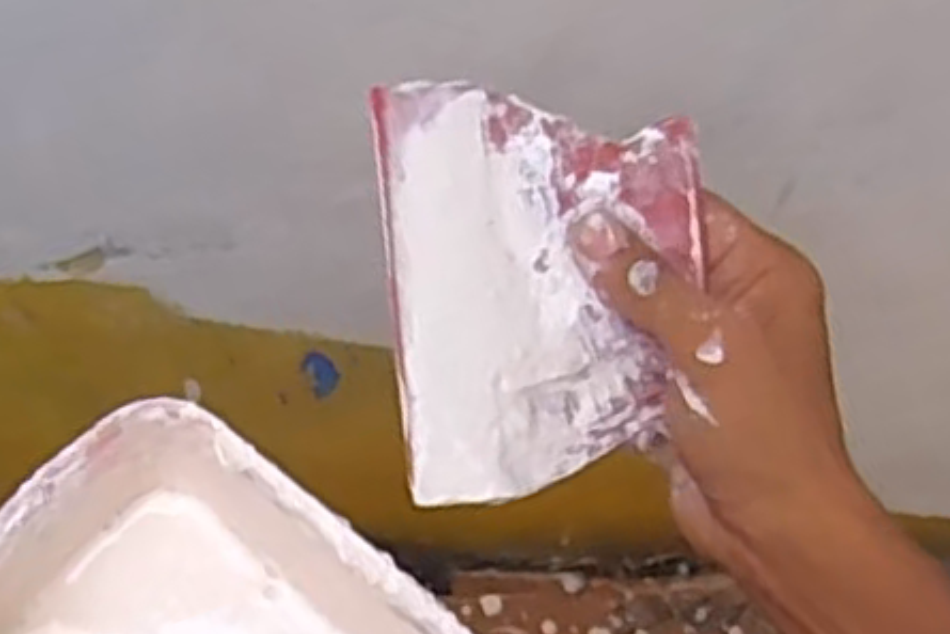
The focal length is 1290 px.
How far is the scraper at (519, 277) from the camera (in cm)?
39.1
